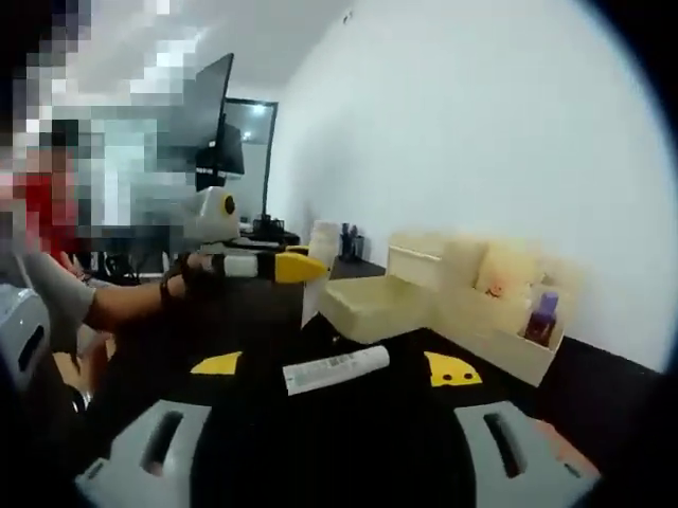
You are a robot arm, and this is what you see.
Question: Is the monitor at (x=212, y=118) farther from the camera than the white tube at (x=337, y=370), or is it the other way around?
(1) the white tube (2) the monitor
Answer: 2

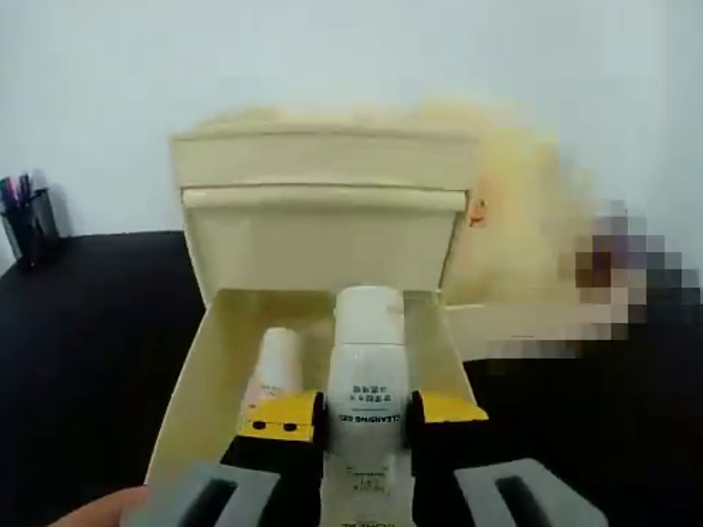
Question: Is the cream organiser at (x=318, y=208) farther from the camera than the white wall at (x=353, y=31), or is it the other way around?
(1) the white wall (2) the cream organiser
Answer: 1

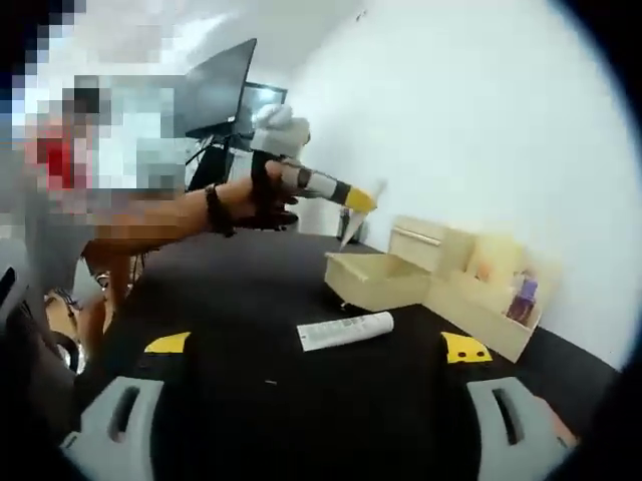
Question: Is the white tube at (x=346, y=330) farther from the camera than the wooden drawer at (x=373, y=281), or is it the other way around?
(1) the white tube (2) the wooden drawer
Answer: 2

